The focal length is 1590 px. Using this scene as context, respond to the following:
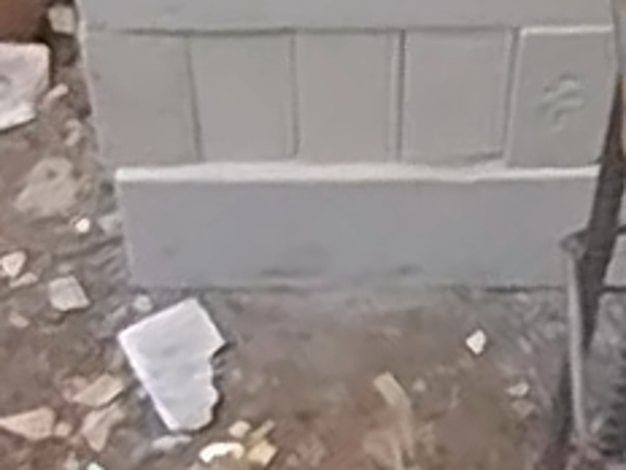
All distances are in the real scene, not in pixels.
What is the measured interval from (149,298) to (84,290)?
68 mm

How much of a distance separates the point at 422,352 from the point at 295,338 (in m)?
0.126

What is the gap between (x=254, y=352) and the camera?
1562 mm

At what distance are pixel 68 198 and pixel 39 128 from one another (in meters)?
0.104

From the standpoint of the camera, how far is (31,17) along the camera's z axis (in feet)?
5.766

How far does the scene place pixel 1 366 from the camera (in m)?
1.543

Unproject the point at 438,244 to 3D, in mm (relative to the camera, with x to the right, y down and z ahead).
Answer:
(126, 9, 1600)

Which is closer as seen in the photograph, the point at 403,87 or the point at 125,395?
the point at 403,87

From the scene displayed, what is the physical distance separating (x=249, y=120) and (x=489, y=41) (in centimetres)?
22.3

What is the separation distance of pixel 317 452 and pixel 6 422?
297 mm

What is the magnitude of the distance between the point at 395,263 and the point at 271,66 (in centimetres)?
31.9

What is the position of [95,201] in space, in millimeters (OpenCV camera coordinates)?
(-229, -35, 1661)

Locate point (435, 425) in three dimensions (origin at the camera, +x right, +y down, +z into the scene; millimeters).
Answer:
(117, 181, 1524)

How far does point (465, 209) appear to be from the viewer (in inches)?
62.86

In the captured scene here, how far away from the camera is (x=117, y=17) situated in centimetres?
130.6

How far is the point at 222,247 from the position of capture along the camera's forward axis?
5.187ft

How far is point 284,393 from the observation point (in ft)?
5.027

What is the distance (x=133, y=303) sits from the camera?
1574 millimetres

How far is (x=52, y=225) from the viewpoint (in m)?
1.637
